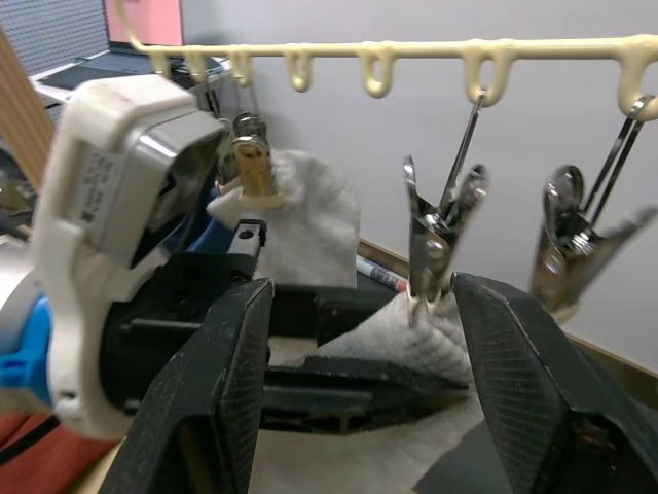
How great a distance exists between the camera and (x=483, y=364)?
3.44 inches

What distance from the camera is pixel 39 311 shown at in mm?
132

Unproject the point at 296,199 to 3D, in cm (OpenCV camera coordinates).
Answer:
(-1.6, -2.0, 18.9)

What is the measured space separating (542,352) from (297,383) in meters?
0.065

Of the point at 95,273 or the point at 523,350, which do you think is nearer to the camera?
the point at 523,350

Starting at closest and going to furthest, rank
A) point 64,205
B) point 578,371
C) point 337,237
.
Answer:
1. point 578,371
2. point 64,205
3. point 337,237

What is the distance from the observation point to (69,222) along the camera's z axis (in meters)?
0.101

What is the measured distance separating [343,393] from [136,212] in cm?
7.0

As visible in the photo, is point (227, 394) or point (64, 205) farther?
point (64, 205)

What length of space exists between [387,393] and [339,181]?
0.119 m

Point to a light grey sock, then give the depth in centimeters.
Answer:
[397, 334], 11.0 centimeters

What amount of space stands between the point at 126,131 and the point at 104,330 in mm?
62

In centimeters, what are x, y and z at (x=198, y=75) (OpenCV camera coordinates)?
(-6.0, -7.6, 18.2)

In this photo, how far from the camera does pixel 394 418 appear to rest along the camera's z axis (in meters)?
0.108

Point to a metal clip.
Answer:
(436, 242)

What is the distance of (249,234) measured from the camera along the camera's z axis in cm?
17.2

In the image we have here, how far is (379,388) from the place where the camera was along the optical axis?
105mm

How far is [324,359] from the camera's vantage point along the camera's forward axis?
11.4 centimetres

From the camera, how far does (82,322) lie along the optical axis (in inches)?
4.48
